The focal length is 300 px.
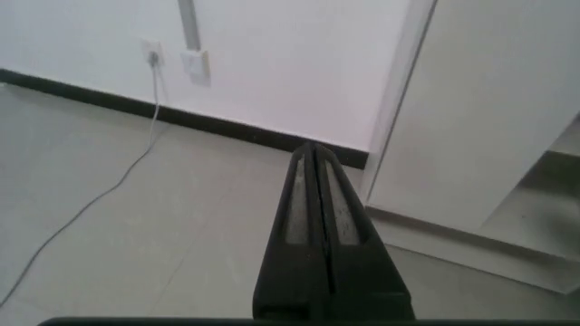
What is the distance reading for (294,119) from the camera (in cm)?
73.2

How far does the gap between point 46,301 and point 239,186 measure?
42.5cm

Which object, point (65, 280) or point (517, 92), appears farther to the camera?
point (65, 280)

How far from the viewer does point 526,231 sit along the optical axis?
519 mm

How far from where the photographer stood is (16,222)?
25.78 inches

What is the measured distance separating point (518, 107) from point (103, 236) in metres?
0.764

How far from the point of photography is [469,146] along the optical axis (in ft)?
1.346

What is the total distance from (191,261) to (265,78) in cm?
42.7

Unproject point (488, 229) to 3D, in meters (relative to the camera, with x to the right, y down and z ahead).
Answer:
(0.357, 0.111, 0.522)

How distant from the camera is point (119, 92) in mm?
856

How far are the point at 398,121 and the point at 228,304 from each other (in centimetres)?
43.0

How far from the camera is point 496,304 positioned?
548 mm

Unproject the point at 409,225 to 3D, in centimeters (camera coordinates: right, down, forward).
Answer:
(25.8, 12.5, 62.8)

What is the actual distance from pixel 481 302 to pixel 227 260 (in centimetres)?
49.5

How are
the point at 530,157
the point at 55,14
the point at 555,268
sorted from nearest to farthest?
the point at 530,157, the point at 555,268, the point at 55,14

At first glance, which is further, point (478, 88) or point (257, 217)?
point (257, 217)

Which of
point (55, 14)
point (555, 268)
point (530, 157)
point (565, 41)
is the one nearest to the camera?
point (565, 41)

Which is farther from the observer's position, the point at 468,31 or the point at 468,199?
the point at 468,199

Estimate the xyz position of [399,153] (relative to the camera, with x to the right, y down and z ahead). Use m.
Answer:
(0.170, -0.021, 0.450)

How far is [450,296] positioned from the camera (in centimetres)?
55.6

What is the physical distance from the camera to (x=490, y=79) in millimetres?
344

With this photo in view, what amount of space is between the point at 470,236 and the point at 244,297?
472mm

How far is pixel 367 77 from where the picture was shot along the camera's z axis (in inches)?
23.94
